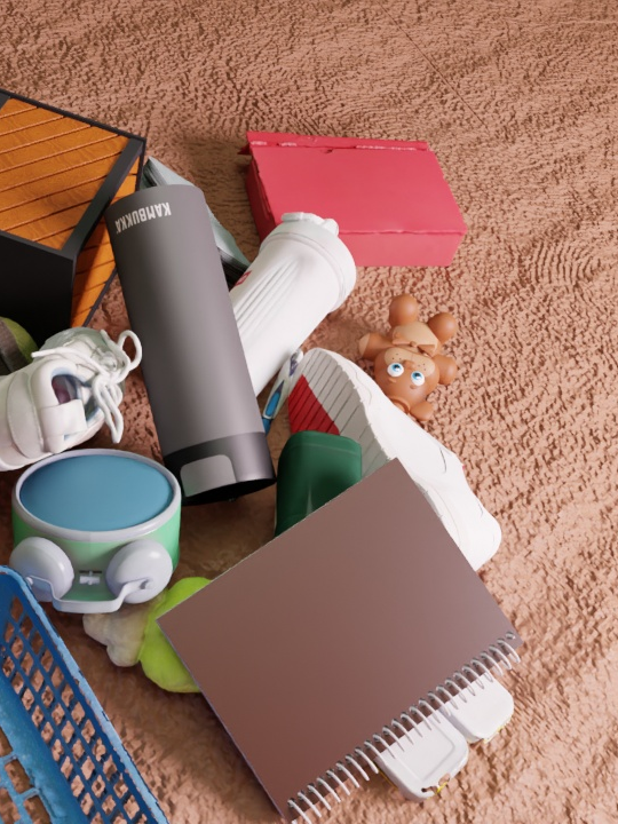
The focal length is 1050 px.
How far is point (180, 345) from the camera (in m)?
0.784
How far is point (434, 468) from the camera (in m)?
0.840
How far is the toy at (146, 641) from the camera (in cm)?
75.9
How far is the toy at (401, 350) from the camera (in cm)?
96.2
